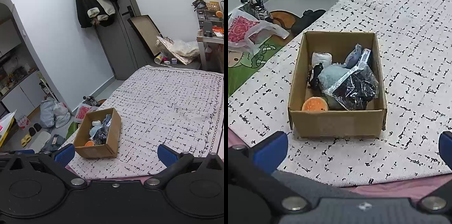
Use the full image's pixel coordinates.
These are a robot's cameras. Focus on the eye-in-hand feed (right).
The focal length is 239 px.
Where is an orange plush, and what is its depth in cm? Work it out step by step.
Position in the image: (314, 104)
Opposite edges: (302, 104), (327, 104)
Apparent size = 327 - 302 = 25 px
Real size ≈ 4.6 cm
Depth = focal length * real size / apparent size = 239 * 4.6 / 25 = 44.0 cm
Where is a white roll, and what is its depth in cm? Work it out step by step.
Position in the image: (321, 58)
Opposite edges: (311, 59), (332, 60)
Apparent size = sqrt((332 - 311)^2 + (60 - 59)^2) = 21 px
Real size ≈ 4.5 cm
Depth = focal length * real size / apparent size = 239 * 4.5 / 21 = 51.2 cm
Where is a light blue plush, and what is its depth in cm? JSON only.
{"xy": [333, 76], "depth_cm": 42.6}
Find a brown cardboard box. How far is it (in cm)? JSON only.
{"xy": [335, 122], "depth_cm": 37.3}
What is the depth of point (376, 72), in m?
0.445
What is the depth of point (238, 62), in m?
1.122
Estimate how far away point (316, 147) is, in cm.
40.8
